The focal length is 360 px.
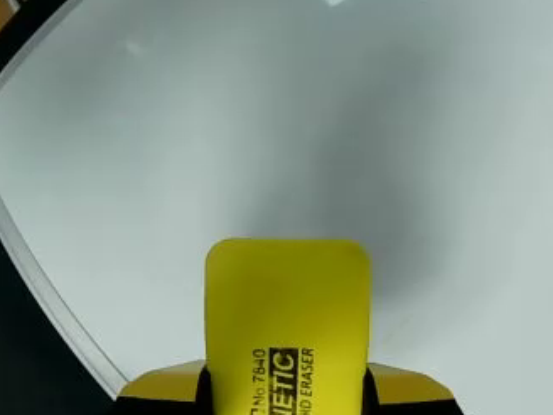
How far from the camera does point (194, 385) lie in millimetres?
80

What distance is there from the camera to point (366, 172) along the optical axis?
0.571 feet

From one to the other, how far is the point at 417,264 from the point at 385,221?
2.7 centimetres

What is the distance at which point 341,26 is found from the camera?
0.611 ft

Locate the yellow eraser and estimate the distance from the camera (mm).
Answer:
(282, 383), 86 mm

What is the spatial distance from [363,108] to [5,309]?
257 millimetres

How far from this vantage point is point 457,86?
177 millimetres

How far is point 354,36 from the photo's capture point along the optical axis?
0.185 meters

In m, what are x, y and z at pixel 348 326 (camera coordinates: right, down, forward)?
(0.019, 0.032, 0.091)

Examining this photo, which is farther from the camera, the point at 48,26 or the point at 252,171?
the point at 48,26

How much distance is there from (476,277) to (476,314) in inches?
0.79

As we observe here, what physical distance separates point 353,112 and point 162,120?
0.339 feet

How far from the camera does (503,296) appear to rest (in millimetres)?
160

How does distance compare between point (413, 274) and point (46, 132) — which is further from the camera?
point (46, 132)

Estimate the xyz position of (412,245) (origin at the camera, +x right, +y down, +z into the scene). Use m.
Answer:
(0.068, 0.019, 0.168)

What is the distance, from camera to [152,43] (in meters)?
0.194

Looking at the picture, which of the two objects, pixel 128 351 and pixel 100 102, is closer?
pixel 128 351

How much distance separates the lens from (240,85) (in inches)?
7.29
